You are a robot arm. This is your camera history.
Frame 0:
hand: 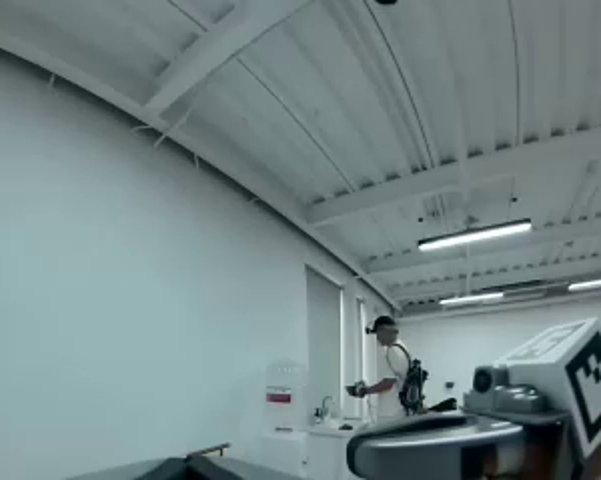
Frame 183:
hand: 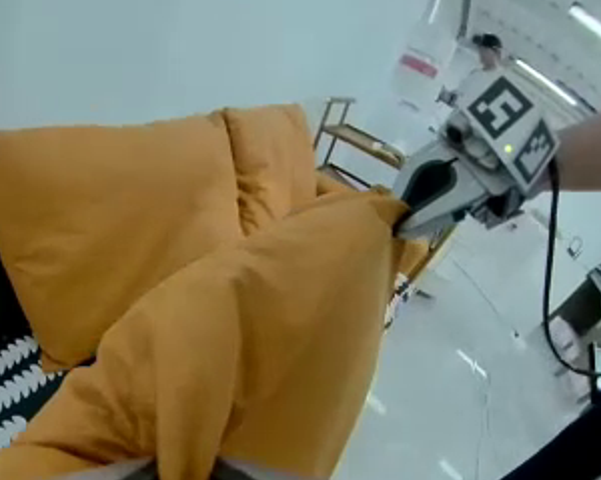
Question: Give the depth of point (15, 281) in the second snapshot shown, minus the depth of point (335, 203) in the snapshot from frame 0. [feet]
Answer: -9.1 ft

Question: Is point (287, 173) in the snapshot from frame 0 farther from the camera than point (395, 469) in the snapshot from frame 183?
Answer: yes

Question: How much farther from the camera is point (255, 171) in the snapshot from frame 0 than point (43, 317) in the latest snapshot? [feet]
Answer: 7.0 ft

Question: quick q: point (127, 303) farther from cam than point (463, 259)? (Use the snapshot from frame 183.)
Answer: no

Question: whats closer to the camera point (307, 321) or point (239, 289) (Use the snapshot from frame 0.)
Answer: point (239, 289)

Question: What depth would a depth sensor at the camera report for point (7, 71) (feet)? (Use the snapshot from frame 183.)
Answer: 1.0 ft

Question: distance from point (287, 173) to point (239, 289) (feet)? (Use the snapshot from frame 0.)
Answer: 3.6 ft

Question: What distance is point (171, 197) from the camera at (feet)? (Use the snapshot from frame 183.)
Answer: 1.7 ft

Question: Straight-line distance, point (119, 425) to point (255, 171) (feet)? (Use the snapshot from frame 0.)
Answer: 6.8 ft

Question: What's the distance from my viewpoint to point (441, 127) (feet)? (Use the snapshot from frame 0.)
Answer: 7.7 ft

